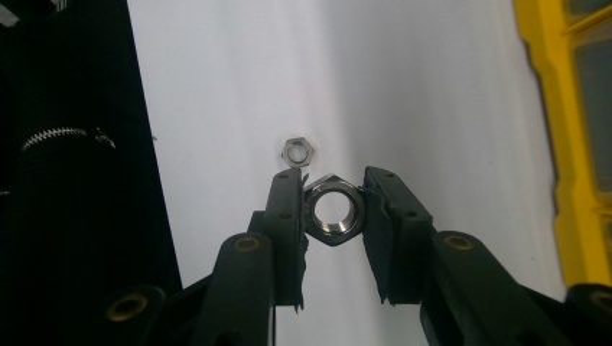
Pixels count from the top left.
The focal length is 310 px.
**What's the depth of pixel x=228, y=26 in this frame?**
9.0 inches.

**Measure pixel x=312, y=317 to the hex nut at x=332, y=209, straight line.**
3.2 inches.

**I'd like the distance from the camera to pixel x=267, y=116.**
9.1 inches.

